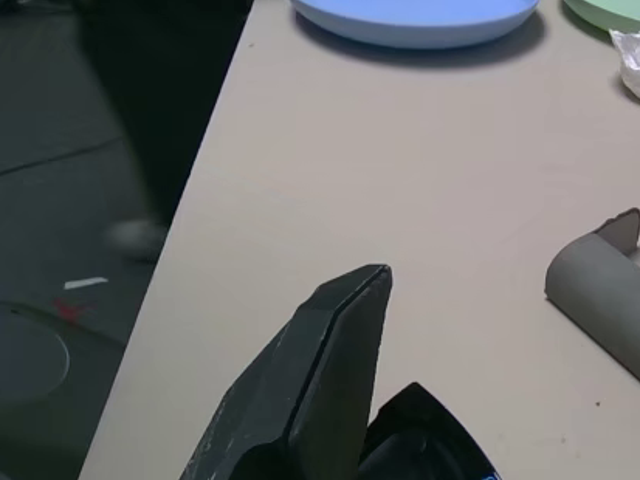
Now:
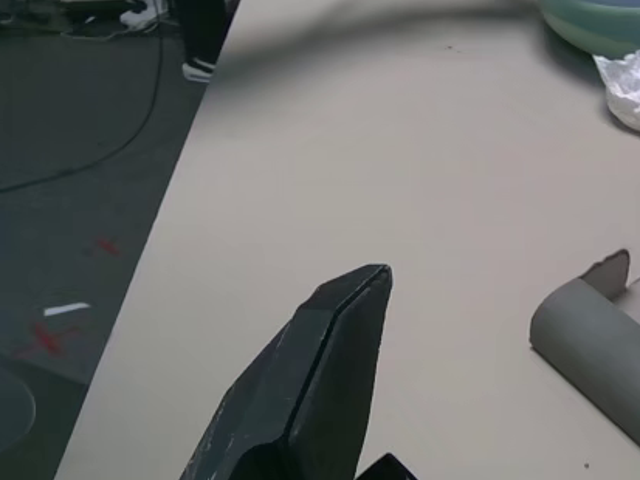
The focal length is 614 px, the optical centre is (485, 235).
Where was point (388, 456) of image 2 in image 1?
[413, 385]
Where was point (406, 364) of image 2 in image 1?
[428, 312]
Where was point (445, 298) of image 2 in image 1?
[464, 253]
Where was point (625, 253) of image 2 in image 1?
[636, 211]
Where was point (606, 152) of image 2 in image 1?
[619, 123]
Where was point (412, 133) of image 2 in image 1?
[431, 102]
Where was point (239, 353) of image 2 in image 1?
[271, 299]
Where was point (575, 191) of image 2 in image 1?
[589, 158]
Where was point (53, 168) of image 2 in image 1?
[69, 146]
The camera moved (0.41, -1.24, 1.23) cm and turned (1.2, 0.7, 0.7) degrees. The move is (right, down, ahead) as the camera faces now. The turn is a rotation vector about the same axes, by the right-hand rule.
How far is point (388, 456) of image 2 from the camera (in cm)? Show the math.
In image 1: (413, 385)
Lens distortion: small
Corrected for the turn = (413, 385) rotated by (-1.2, -0.7, -0.7) degrees = (407, 400)
Parallax in y = 400 − 456 = -56 px
Pixels from centre = 400 − 235 = 165 px
Depth = (focal length × move down − pixels from centre × move ahead) ÷ parallax = (614 × (-1.24) − 165 × 1.23) ÷ (-56) = (-761.36 − 202.95) ÷ (-56) = -964.31 ÷ (-56) = 17.2 cm
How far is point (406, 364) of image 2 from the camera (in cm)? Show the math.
In image 1: (428, 312)
Lens distortion: small
Corrected for the turn = (428, 312) rotated by (-1.2, -0.7, -0.7) degrees = (421, 326)
Parallax in y = 326 − 364 = -38 px
Pixels from centre = 326 − 235 = 91 px
Depth = (focal length × move down − pixels from centre × move ahead) ÷ parallax = (614 × (-1.24) − 91 × 1.23) ÷ (-38) = (-761.36 − 111.93) ÷ (-38) = -873.29 ÷ (-38) = 23.0 cm
